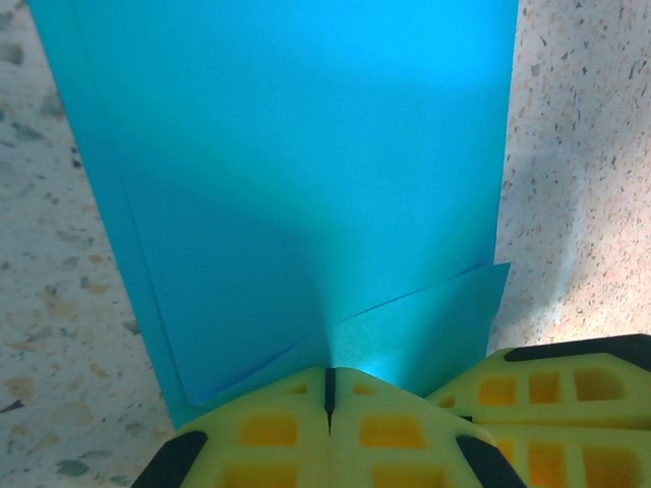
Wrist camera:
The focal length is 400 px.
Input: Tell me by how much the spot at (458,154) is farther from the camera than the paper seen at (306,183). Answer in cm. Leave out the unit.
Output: 2.2
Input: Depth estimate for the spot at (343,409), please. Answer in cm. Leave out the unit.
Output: 7.0
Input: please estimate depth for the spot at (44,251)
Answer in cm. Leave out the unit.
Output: 5.5
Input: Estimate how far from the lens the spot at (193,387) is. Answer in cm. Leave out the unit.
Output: 7.5
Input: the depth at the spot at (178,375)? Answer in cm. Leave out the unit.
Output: 7.3
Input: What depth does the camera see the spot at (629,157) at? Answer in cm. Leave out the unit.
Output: 15.9
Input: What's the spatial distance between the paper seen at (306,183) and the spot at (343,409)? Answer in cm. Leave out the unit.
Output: 4.2
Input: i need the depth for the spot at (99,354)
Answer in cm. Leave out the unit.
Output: 6.3
